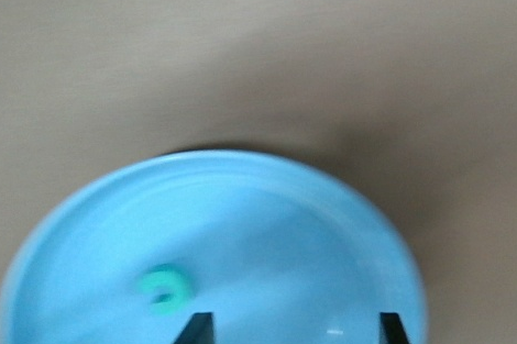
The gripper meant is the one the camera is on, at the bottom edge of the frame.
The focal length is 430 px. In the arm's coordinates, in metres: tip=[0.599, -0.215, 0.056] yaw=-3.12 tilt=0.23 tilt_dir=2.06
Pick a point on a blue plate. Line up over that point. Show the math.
Blue plate: at (256, 240)
Where the gripper would land: (290, 261)
Offset right in the picture ≈ -0.017 m
Offset up in the picture ≈ 0.013 m
Picture right, in the arm's axes = (cos(yaw), sin(yaw)) = (cos(-3.12), sin(-3.12)) = (-1.000, -0.022)
Picture up, in the arm's axes = (-sin(yaw), cos(yaw)) = (0.022, -1.000)
Move = offset right · picture right + offset up · picture up = -0.017 · (-1.000, -0.022) + 0.013 · (0.022, -1.000) = (0.017, -0.013) m
Target = tip + move = (0.599, -0.215) + (0.017, -0.013) = (0.616, -0.228) m
Length of the move = √(0.017² + (-0.013)²) = 0.021 m
Lined up before moving (within 0.02 m)? 0.021 ≥ 0.02, so no
